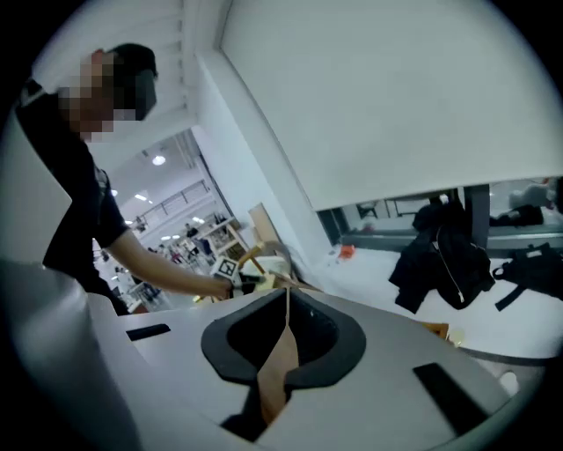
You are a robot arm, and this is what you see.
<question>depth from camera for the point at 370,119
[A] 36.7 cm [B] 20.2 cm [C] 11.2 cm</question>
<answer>[A]</answer>
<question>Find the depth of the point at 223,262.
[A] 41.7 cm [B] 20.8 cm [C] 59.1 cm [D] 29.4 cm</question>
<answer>[A]</answer>
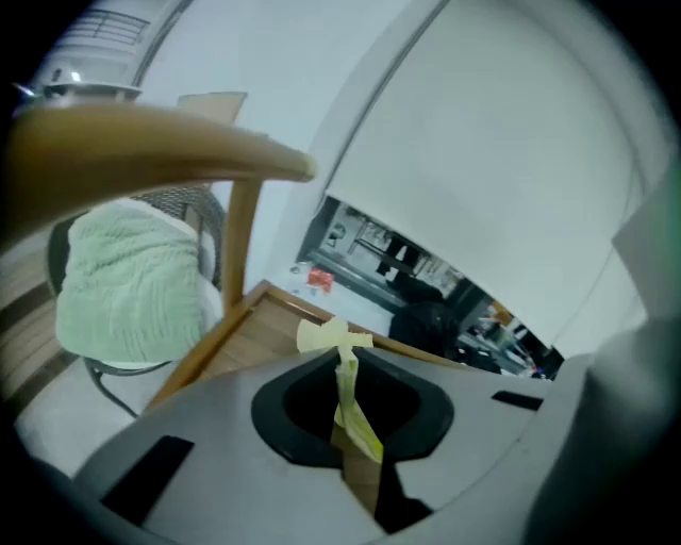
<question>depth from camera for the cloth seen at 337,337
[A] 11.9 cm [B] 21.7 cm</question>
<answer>[A]</answer>
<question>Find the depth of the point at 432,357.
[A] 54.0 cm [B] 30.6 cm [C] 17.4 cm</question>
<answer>[C]</answer>
